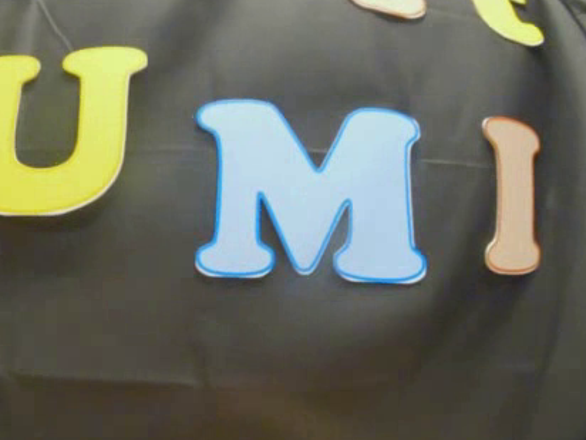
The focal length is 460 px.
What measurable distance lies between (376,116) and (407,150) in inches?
3.21

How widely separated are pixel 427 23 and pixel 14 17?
792 mm

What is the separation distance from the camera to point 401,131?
804 mm

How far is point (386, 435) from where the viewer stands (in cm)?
72.6

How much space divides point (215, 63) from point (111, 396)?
0.639 metres

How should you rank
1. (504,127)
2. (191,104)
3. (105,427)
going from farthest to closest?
(504,127) > (191,104) > (105,427)

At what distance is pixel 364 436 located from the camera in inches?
28.24

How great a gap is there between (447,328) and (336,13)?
666 millimetres

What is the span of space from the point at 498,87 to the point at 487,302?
48.6cm

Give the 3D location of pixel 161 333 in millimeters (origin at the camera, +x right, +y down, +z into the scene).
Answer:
(-193, 192, 671)

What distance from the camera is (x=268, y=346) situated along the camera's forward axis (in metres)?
0.703

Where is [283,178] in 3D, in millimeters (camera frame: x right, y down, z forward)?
(-12, -73, 751)

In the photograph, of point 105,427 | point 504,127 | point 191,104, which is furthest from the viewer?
point 504,127

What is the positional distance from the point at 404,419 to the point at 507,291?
0.322 meters

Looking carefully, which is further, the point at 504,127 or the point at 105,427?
the point at 504,127

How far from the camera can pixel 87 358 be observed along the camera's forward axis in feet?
2.093

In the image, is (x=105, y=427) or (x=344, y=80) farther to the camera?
(x=344, y=80)

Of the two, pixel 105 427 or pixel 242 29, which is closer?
pixel 105 427

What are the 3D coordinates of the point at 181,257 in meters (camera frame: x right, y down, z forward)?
(-0.166, 0.063, 0.698)

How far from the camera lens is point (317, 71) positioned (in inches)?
31.52

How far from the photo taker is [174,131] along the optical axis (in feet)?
2.399

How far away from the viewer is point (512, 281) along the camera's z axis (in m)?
0.820

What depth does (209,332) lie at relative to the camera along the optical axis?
68.7 centimetres
